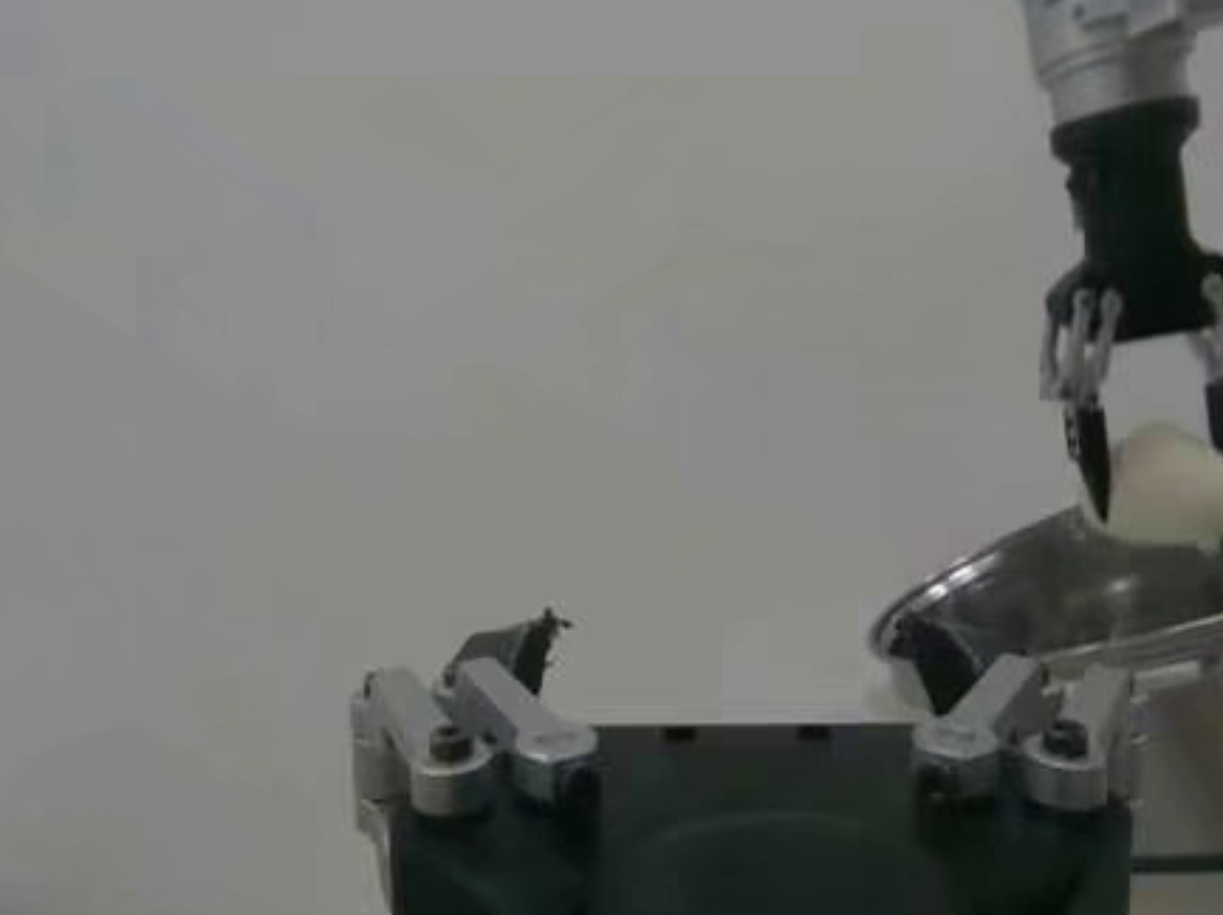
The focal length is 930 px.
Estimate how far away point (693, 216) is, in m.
0.687
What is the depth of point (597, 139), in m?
0.680
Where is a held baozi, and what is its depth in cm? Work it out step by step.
Position in the image: (1170, 487)
Opposite edges: (1170, 546), (1183, 428)
Size in pixels = sqrt((1183 - 1170)^2 + (546 - 428)^2) = 119 px
True size ≈ 5.5 cm
Distance = focal length * true size / size in pixels = 930 * 5.5 / 119 = 43.0 cm
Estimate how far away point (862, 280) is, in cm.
69.7
